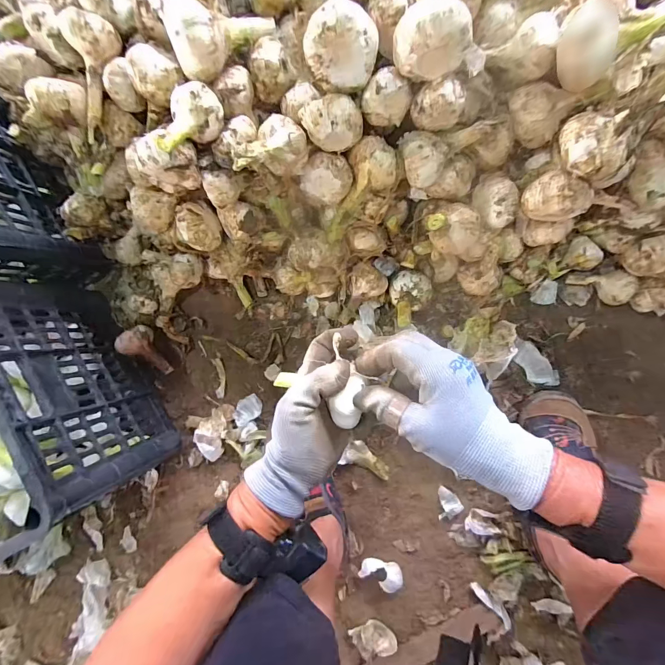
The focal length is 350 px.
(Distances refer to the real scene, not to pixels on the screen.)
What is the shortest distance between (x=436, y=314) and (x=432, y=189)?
167 mm

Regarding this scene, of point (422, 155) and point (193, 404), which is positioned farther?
point (193, 404)

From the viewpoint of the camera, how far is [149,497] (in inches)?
22.61

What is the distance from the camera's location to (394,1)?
301 mm

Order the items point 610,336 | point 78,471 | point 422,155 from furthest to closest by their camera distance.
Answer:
point 610,336 > point 78,471 > point 422,155

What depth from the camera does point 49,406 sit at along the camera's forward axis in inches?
16.08

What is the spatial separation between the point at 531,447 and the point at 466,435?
4.7 cm

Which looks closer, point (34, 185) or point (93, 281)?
point (34, 185)

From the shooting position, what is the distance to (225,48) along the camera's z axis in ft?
1.059

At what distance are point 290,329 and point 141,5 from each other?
376mm

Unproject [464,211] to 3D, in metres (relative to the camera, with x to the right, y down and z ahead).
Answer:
(0.143, -0.131, 0.373)

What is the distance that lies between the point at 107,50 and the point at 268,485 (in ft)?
1.420

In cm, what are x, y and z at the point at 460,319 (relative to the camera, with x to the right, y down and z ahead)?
(17.3, -1.8, 46.6)

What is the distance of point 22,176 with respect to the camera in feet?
1.638

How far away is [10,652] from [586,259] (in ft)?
3.727

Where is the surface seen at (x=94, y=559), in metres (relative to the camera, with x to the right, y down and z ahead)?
(-0.414, 0.397, 0.614)

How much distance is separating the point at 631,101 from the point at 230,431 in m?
0.585

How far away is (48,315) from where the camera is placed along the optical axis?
481 mm

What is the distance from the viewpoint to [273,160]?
0.345 metres

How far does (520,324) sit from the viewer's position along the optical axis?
18.39 inches

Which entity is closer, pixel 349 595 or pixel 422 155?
pixel 422 155

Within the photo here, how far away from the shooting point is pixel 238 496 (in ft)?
0.939

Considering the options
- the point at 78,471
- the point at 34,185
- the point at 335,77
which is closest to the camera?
the point at 335,77
